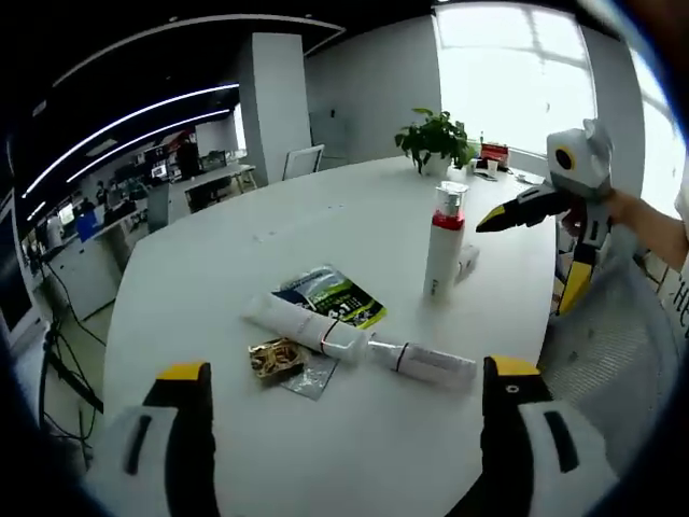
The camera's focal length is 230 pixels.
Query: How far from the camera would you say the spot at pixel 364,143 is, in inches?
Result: The spot at pixel 364,143 sits about 114 inches away.
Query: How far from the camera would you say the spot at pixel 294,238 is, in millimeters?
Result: About 520 millimeters.
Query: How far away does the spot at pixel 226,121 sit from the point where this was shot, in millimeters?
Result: The spot at pixel 226,121 sits about 4427 millimeters away.
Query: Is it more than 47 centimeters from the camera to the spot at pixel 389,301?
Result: Nope
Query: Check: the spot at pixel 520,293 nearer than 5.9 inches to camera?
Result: Nope
